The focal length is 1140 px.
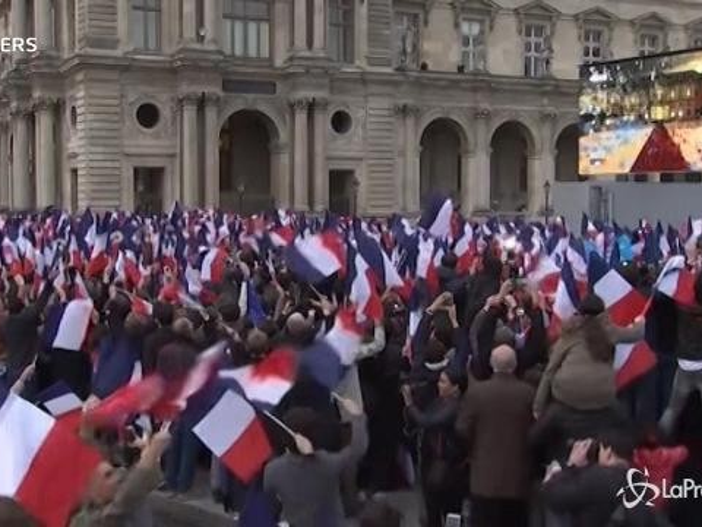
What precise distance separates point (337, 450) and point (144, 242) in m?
13.2

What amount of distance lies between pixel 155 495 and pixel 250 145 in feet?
144

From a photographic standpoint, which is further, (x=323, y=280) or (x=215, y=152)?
(x=215, y=152)

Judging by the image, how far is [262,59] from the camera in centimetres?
5024

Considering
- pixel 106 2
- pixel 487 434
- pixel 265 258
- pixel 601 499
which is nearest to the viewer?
pixel 601 499

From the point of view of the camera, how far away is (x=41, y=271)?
17.1m

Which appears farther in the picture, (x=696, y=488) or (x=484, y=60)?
(x=484, y=60)

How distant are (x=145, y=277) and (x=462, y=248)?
465 cm

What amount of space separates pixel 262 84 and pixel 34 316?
130ft

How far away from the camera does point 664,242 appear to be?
17.8 meters

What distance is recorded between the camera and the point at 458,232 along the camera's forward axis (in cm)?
1838

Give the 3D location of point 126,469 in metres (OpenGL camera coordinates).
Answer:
(-1.24, -1.14, -6.31)

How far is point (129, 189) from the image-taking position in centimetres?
4794

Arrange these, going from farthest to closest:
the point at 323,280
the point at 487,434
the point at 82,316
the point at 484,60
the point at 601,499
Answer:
the point at 484,60 → the point at 323,280 → the point at 82,316 → the point at 487,434 → the point at 601,499

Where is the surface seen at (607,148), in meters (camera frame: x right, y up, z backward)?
(9.14, 4.09, -40.95)

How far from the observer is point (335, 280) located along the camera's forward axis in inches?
525

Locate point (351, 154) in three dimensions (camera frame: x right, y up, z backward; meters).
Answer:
(0.03, 4.94, -51.95)

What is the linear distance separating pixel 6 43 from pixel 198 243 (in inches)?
1920

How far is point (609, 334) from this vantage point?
8.17 meters

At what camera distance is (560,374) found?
7.58 meters

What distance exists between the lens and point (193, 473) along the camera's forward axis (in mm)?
10847

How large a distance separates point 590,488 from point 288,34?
45618 mm

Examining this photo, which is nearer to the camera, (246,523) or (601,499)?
(601,499)
